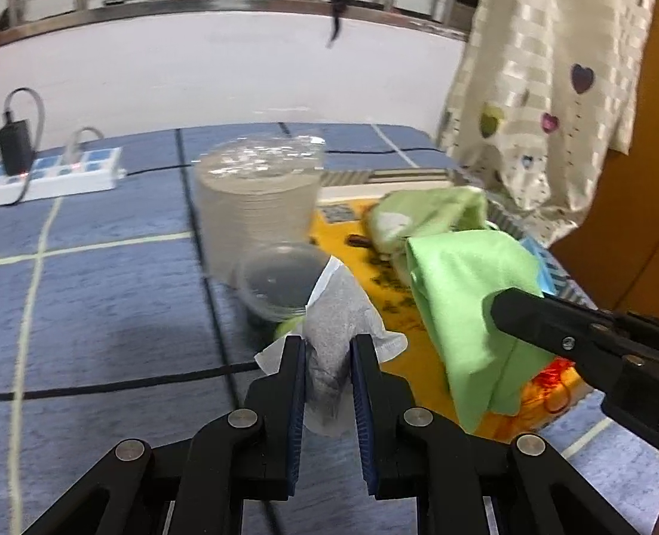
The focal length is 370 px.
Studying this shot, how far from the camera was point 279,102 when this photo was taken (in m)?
0.628

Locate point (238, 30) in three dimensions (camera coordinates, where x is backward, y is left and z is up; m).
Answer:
(-0.515, 0.154, 0.400)

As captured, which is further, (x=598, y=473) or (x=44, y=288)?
(x=44, y=288)

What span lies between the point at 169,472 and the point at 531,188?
2.918 feet

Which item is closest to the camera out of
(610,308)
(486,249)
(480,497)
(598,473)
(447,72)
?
(480,497)

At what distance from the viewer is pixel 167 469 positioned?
0.216ft

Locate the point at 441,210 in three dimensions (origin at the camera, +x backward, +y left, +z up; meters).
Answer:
(-0.299, -0.095, 0.048)

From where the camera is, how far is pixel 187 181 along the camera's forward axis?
0.420 meters

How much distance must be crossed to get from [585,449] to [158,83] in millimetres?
749

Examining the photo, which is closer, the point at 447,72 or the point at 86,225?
the point at 86,225

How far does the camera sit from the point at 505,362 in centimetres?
14.7

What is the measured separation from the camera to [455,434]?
0.237 feet

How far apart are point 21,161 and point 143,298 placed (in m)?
0.299

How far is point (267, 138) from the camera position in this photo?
258 millimetres

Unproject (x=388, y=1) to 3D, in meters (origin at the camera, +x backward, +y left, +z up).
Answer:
(-0.559, -0.114, 0.502)

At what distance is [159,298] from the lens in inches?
11.13

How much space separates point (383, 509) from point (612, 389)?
0.528 feet

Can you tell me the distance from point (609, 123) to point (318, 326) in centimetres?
78.7

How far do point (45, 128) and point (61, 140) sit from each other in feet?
0.140

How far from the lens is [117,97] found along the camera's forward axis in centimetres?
51.1

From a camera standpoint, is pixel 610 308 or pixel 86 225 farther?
pixel 610 308

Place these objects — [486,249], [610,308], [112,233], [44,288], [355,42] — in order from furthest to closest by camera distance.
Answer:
[610,308], [355,42], [112,233], [44,288], [486,249]

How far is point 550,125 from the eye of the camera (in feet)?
2.251
